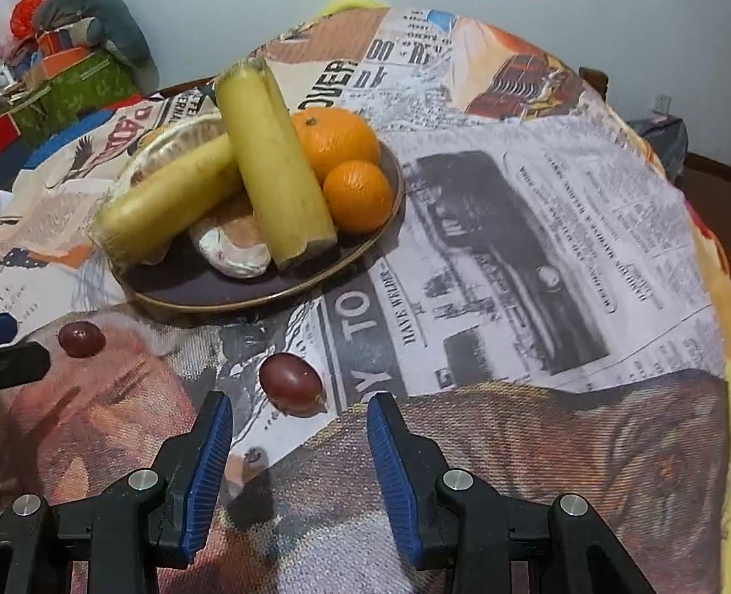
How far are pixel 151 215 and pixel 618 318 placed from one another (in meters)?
0.252

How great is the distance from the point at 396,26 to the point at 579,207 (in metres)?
0.447

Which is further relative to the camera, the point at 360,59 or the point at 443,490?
the point at 360,59

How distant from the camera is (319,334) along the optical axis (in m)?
0.175

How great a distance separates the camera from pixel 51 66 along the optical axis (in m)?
0.968

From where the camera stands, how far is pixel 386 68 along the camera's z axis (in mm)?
458

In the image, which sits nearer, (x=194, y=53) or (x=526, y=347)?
(x=526, y=347)

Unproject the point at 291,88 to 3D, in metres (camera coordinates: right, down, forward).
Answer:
(-0.084, -0.266, 0.453)

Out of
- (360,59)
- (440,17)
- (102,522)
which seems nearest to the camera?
(102,522)

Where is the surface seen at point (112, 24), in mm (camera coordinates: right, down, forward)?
(-944, -1121, 1078)

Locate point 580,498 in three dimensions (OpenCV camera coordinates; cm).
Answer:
(4.8, 4.2, 7.0)

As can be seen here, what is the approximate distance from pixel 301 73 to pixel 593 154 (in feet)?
1.233

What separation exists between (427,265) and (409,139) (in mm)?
140

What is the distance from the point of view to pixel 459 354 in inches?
6.52

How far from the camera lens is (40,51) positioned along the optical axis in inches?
39.28

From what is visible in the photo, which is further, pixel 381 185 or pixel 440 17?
pixel 440 17

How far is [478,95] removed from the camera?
0.374 metres

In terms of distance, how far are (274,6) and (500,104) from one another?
127.6cm

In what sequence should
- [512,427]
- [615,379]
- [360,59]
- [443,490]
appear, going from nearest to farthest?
[443,490] → [512,427] → [615,379] → [360,59]

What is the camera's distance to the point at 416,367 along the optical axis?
0.536 ft

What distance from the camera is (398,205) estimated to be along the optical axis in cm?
21.5

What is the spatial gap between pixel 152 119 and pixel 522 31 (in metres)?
1.330

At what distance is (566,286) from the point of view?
7.65 inches
